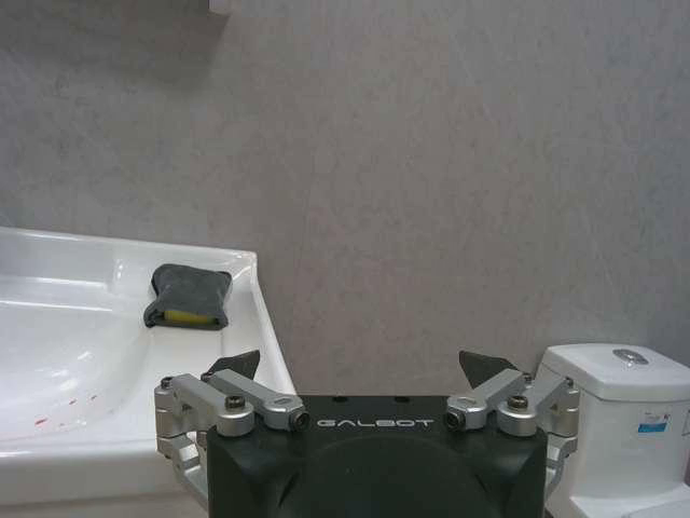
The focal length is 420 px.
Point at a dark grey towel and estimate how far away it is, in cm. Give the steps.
Location: (185, 288)
Edges: (157, 295), (224, 300)
Apparent size = √((224 - 157)² + (300 - 295)²) = 67 px
True size ≈ 8.7 cm
Distance = focal length × true size / apparent size = 420 × 8.7 / 67 = 54.5 cm
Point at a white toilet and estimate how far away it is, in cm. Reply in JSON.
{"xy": [629, 463], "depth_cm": 87.1}
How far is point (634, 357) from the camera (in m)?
0.935
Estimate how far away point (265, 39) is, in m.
0.661
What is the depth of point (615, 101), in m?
0.866
